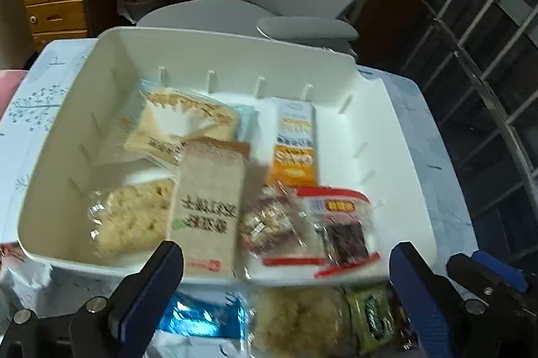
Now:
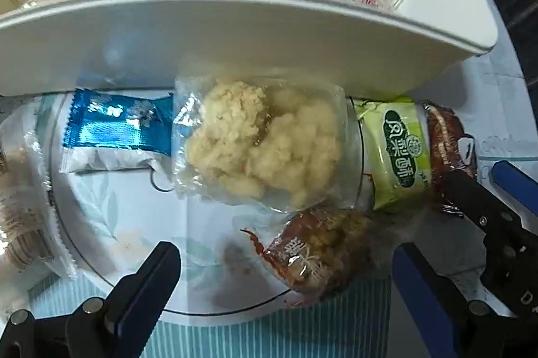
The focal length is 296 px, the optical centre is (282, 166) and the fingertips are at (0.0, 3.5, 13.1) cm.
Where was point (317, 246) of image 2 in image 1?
out of view
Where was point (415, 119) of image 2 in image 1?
[382, 297]
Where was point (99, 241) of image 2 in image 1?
out of view
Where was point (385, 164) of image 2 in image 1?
[364, 331]
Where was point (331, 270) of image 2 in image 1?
out of view
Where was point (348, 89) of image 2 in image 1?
[342, 289]
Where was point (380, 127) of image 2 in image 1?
[362, 306]
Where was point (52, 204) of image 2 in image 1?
out of view
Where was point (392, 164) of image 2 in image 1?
[369, 330]
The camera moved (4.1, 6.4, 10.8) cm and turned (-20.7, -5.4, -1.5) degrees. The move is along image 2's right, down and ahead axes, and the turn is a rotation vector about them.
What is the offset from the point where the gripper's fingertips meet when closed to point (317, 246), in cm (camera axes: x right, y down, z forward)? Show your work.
Same point in image 1: out of view, so can't triangulate
Depth ~ 14.0 cm
Right of the camera = (x - centre x) * depth / focal length = (317 - 282) * 14.0 / 296 = 1.7 cm
Down from the camera = (y - centre y) * depth / focal length = (246 - 166) * 14.0 / 296 = 3.8 cm
From the fingertips = (right, down, depth) - fingertips = (1.7, 3.8, 14.0) - (0.0, 3.5, 13.1) = (1.7, 0.3, 0.9) cm
Between the fingers? maybe
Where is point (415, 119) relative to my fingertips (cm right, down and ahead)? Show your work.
Same point in image 1: (382, 297)
Lens distortion: too large to triangulate
Depth ~ 16.8 cm
Right of the camera ~ 8.2 cm
Down from the camera ~ -2.9 cm
From the fingertips = (right, down, depth) - fingertips = (8.2, -2.9, 16.8) - (0.0, 3.5, 13.1) = (8.2, -6.4, 3.7) cm
Between the fingers? no
